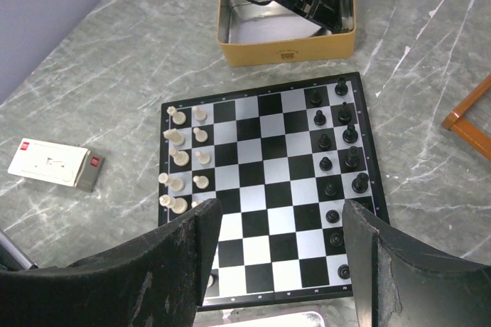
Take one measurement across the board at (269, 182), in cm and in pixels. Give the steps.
True size ≈ 27.7 cm
Edge pixels: (254, 89), (289, 301)
Size in pixels = √((289 - 254)² + (301 - 89)²) = 215 px
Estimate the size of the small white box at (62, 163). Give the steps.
True size ≈ 11.5 cm
Edge pixels: (16, 153), (99, 172)
Size in pixels = √((99 - 16)² + (172 - 153)²) = 85 px
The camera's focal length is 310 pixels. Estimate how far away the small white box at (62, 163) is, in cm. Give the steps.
Distance = focal length · true size / size in pixels = 310 · 11.5 / 85 = 41.9 cm
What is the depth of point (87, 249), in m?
0.409
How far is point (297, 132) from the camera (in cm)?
40.2
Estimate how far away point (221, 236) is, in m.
0.375
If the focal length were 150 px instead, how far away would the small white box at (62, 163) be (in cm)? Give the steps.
Distance = focal length · true size / size in pixels = 150 · 11.5 / 85 = 20.3 cm
